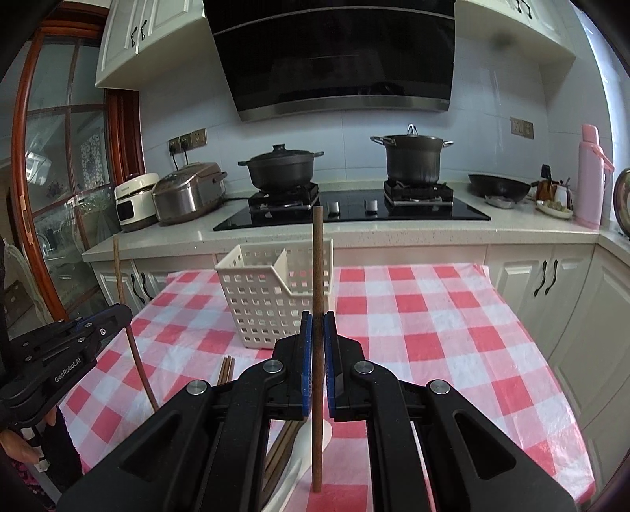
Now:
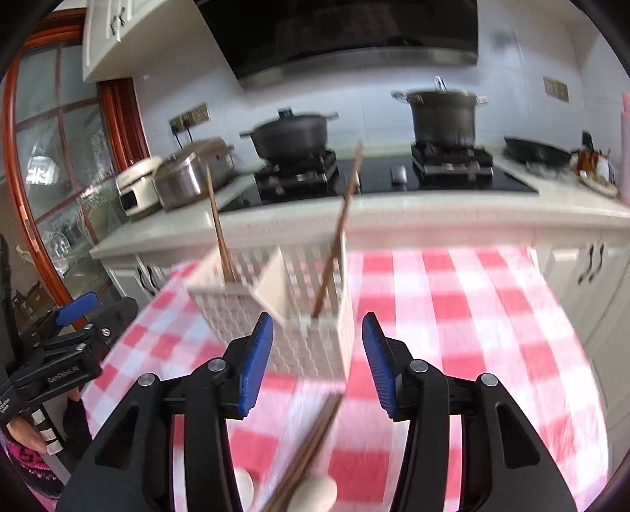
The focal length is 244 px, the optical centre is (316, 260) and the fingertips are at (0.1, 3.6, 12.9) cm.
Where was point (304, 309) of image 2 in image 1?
[297, 306]
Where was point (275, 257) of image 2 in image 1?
[282, 256]
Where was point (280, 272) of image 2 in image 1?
[285, 268]
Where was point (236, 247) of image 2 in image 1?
[250, 247]
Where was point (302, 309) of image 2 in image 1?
[296, 305]
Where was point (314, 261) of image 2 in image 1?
[300, 271]
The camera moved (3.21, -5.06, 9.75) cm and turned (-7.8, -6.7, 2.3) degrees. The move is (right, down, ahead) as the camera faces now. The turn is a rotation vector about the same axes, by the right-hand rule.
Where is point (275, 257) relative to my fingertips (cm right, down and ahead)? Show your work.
Same point in image 1: (282, 256)
Lens distortion: small
With the camera's turn undone = (282, 256) rotated by (7.8, 6.7, -2.3) degrees = (310, 223)
Disparity in x = 310 - 275 = 35 px
Pixels from centre = 310 - 316 = -6 px
Depth = (focal length * move right - pixels from centre * move ahead) / disparity = (244 * 3.21 - (-6) * 9.75) / 35 = (783.24 - (-58.5)) / 35 = 841.74 / 35 = 24.0 cm
Right of the camera = (x - centre x) * depth / focal length = (275 - 316) * 24.0 / 244 = -4.0 cm
Down from the camera = (y - centre y) * depth / focal length = (257 - 260) * 24.0 / 244 = -0.3 cm
Offset = (right, down, depth) - fingertips = (-4.0, -0.3, 24.0) - (0.1, 3.6, 12.9) = (-4.1, -3.9, 11.1) cm
Would the fingertips close on that exact spot? no
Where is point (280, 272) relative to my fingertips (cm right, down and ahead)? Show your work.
Same point in image 1: (285, 268)
Lens distortion: small
With the camera's turn undone = (285, 268) rotated by (7.8, 6.7, -2.3) degrees = (313, 235)
Disparity in y = 235 - 272 = -37 px
Pixels from centre = 235 - 260 = -25 px
Depth = (focal length * move down - pixels from centre * move ahead) / disparity = (244 * (-5.06) - (-25) * 9.75) / (-37) = (-1234.64 - (-243.75)) / (-37) = -990.89 / (-37) = 26.8 cm
Right of the camera = (x - centre x) * depth / focal length = (280 - 316) * 26.8 / 244 = -4.0 cm
Down from the camera = (y - centre y) * depth / focal length = (272 - 260) * 26.8 / 244 = 1.3 cm
Offset = (right, down, depth) - fingertips = (-4.0, 1.3, 26.8) - (0.1, 3.6, 12.9) = (-4.1, -2.3, 13.9) cm
Would the fingertips close on that exact spot? no
